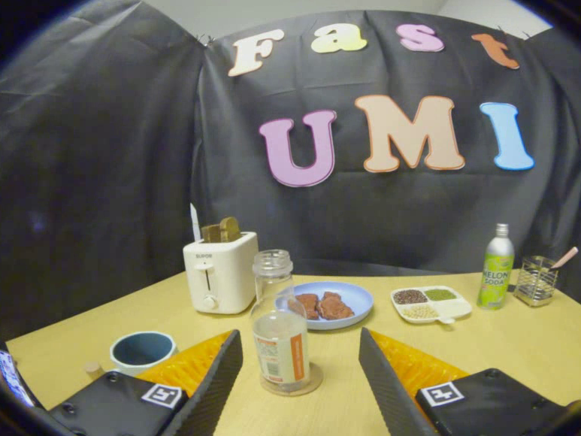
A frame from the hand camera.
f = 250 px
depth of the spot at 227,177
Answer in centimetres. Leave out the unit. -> 108.2
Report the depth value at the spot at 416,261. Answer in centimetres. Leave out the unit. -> 78.4
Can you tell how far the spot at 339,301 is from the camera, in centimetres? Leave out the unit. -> 49.1
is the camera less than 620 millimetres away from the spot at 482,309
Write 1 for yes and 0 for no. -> 1
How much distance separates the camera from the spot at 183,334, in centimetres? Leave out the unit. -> 41.4
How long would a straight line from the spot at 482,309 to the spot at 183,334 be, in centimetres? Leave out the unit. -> 63.2
